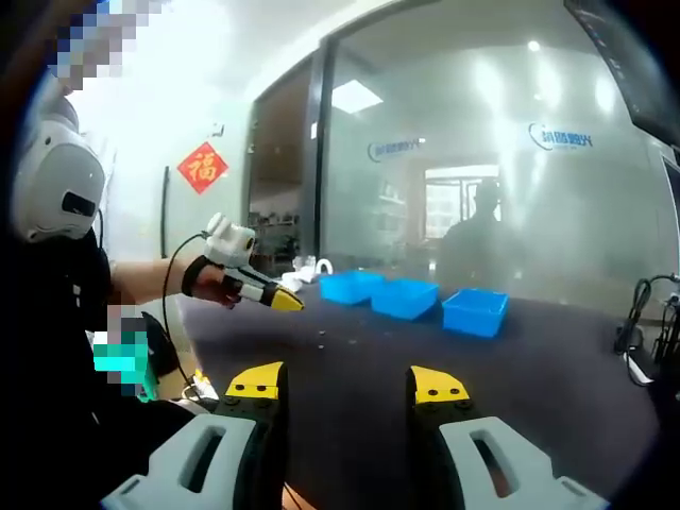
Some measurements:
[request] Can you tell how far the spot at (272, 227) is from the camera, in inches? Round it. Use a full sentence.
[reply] The camera is separated from the spot at (272, 227) by 61in.
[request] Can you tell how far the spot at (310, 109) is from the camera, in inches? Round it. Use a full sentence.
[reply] The camera is separated from the spot at (310, 109) by 41in.
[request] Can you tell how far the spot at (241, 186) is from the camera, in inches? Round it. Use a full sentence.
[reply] The camera is separated from the spot at (241, 186) by 65in.
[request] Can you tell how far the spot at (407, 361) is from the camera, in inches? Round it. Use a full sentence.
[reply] The camera is separated from the spot at (407, 361) by 11in.
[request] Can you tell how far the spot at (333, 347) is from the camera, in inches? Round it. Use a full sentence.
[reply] The camera is separated from the spot at (333, 347) by 13in.
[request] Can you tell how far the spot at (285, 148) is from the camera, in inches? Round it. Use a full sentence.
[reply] The camera is separated from the spot at (285, 148) by 54in.
